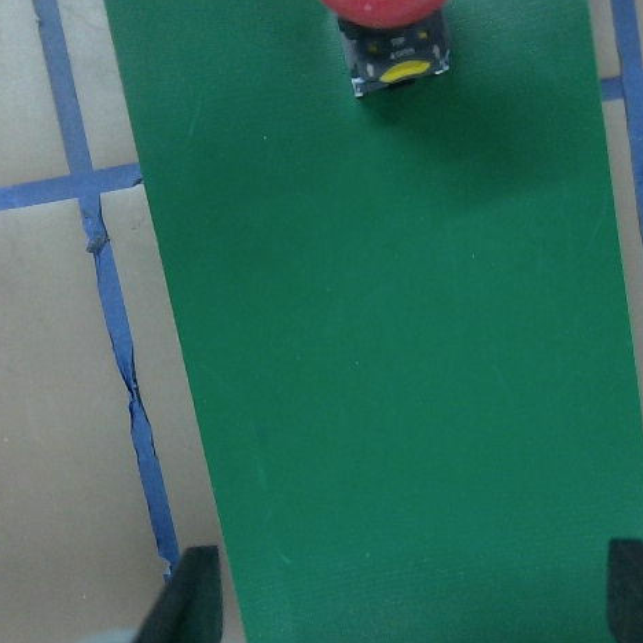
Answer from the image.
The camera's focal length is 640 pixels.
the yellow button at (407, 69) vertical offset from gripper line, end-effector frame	Up 13.0 centimetres
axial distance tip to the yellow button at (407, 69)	4.2 centimetres
